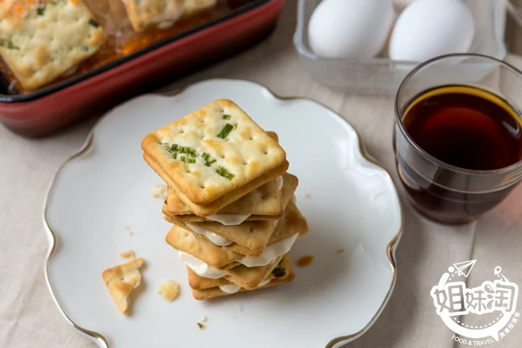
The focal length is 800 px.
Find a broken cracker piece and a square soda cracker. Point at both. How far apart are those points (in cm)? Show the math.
Broken cracker piece: at (123, 282), depth ≈ 44.9 cm
Square soda cracker: at (213, 151), depth ≈ 41.1 cm
Offset in the image plane ≈ 8.9 cm
Depth offset = 44.9 − 41.1 = 3.8 cm
Total distance = √(offset in the image plane² + depth offset²) = √(8.9² + 3.8²) = 9.7 cm
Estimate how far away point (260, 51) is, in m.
0.574
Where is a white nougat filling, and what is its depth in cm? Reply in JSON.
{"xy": [270, 253], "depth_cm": 43.3}
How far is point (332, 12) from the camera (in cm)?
51.7
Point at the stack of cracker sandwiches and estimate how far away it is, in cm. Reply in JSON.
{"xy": [226, 199], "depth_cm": 39.2}
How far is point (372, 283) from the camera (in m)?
0.448
